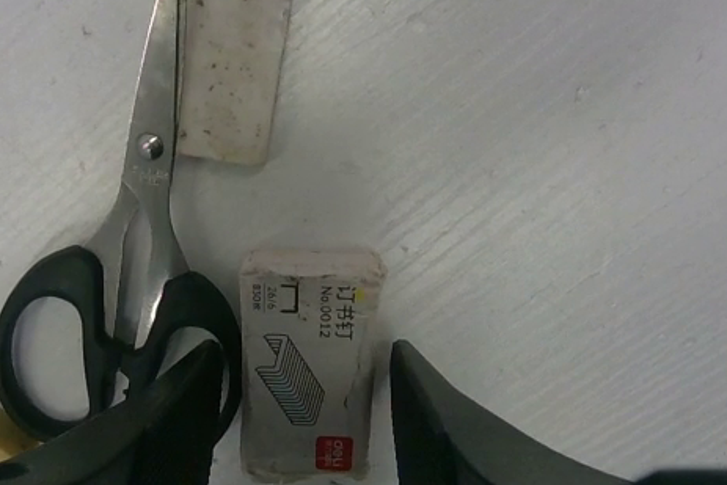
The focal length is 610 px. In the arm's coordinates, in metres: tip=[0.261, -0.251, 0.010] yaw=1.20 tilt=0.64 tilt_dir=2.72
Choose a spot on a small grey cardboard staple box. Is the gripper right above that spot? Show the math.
Small grey cardboard staple box: at (308, 302)
Going straight down, the gripper lands at: (299, 380)
Offset right in the picture ≈ 0.003 m
Offset up in the picture ≈ 0.023 m
Picture right, in the arm's axes = (cos(yaw), sin(yaw)) = (cos(1.20), sin(1.20)) = (0.362, 0.932)
Picture up, in the arm's axes = (-sin(yaw), cos(yaw)) = (-0.932, 0.362)
Move = offset right × picture right + offset up × picture up = 0.003 × (0.362, 0.932) + 0.023 × (-0.932, 0.362) = (-0.020, 0.011) m
Target = tip + move = (0.261, -0.251) + (-0.020, 0.011) = (0.241, -0.240) m
Distance to move = √((-0.020)² + 0.011²) = 0.023 m
Lined up (within 0.02 m)? 0.023 ≥ 0.02, so no
